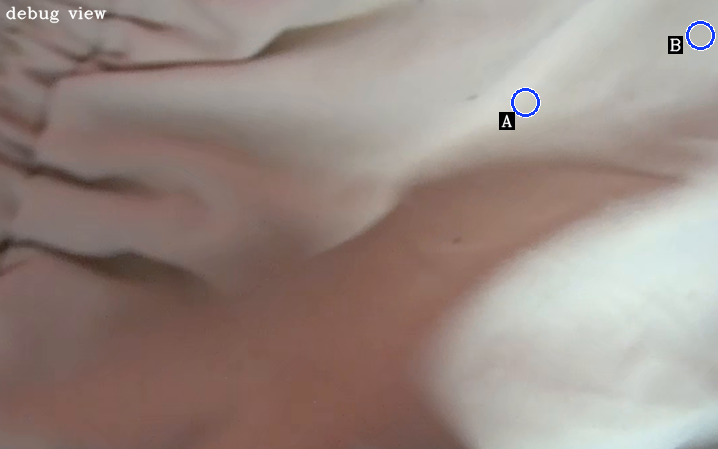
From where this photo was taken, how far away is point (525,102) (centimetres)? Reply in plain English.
Around 10.4 cm.
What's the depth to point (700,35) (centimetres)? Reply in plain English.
Roughly 11.7 cm.
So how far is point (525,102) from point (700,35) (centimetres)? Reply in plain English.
Straight line: 5.1 cm.
